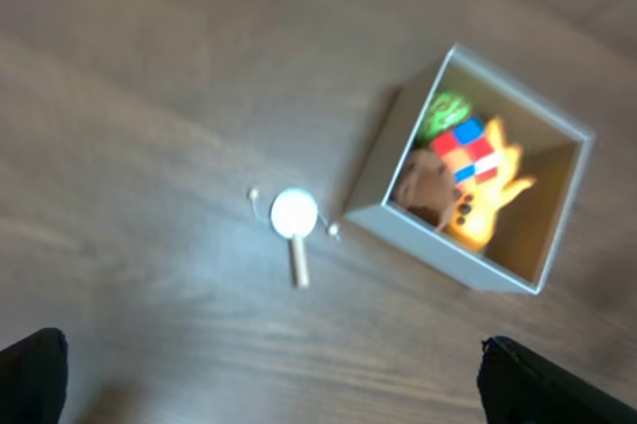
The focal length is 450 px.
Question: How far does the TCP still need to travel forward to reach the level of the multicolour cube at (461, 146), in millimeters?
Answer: Roughly 367 mm.

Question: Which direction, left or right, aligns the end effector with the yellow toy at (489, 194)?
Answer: Right.

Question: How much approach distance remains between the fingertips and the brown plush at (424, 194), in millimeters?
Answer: Roughly 304 mm.

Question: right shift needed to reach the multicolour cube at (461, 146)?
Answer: Yep.

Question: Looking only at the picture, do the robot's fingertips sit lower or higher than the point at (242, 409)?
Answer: Higher.

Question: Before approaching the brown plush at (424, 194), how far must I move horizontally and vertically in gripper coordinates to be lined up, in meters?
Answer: Right: 0.136 m and down: 0.110 m.

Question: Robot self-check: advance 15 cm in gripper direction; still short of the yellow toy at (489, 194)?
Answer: Yep.

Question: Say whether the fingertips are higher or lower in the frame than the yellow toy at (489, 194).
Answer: Lower.

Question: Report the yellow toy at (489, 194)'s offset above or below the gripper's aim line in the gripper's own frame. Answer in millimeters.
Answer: Down: 137 mm.

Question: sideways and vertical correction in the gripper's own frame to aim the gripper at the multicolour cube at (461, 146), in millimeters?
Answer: Right: 189 mm and down: 86 mm.

